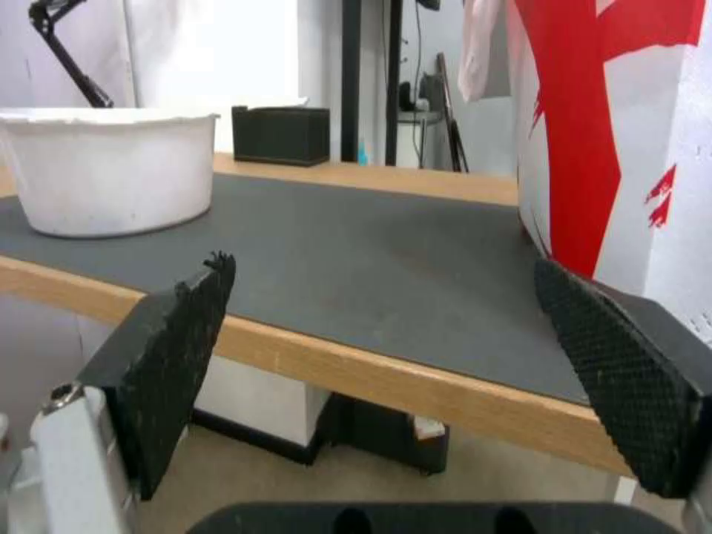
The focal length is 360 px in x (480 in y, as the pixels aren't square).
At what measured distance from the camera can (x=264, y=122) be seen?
0.804 meters

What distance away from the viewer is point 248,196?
55.2 centimetres

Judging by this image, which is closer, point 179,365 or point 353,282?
point 179,365

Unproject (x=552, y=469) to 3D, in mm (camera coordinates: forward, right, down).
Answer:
(1274, 684, 519)

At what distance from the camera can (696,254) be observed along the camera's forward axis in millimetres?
177

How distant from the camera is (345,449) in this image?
1300 millimetres

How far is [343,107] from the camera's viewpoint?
1.014 m

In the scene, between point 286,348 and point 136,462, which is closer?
point 136,462

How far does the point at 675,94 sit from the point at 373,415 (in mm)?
1250

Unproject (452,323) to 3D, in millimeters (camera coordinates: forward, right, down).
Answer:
(252, 66, 27)

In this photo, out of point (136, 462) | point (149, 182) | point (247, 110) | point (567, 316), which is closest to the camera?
point (136, 462)

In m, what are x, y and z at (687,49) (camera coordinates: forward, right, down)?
(0.160, 0.146, -0.075)

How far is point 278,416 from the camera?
48.43 inches

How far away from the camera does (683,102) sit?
16.5cm

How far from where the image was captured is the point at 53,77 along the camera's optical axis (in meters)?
1.090

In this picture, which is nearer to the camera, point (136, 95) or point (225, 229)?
point (225, 229)

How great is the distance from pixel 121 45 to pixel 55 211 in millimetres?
835

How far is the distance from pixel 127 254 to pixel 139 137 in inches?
3.48

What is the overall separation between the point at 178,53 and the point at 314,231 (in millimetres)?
839

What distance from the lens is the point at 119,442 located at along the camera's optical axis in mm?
74

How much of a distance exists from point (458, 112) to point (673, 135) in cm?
296.3

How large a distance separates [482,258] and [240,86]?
81.5 cm

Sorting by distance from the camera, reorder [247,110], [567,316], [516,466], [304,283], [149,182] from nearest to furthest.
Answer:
[567,316] → [304,283] → [149,182] → [247,110] → [516,466]
